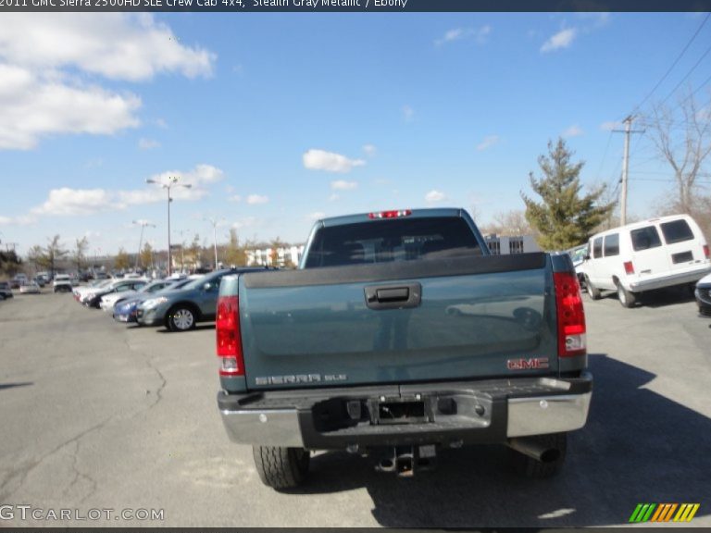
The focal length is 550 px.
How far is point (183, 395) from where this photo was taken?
732cm

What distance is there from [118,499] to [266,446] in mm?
1401

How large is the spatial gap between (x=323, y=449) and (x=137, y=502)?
1.76 metres

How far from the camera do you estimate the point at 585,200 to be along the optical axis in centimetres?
3984

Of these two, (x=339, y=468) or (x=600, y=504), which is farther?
(x=339, y=468)

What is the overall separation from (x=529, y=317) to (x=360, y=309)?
3.16 ft

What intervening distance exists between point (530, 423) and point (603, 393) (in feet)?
12.3

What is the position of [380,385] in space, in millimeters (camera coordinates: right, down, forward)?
(151, 706, 3256)

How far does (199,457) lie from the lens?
16.0ft

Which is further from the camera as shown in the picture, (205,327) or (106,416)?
(205,327)

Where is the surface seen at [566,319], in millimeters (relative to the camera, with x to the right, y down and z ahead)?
(1213, 307, 3165)

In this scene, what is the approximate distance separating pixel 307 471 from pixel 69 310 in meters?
30.0

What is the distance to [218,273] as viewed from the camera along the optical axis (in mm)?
17257

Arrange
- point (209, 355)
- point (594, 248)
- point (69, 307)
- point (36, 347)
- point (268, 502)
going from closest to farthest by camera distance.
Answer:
point (268, 502), point (209, 355), point (36, 347), point (594, 248), point (69, 307)

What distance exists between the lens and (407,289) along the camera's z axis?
10.4 feet

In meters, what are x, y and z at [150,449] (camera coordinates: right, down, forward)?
(-1.94, 1.73, 5.18)

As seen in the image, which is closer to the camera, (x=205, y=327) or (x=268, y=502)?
(x=268, y=502)

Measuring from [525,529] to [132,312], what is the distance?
1667 centimetres

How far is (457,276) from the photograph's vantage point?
10.4 ft

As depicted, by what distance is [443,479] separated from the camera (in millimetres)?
4083

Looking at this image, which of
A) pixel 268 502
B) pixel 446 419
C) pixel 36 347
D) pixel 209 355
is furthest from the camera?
pixel 36 347

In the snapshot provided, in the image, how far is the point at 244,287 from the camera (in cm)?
330

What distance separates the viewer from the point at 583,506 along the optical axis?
354 centimetres
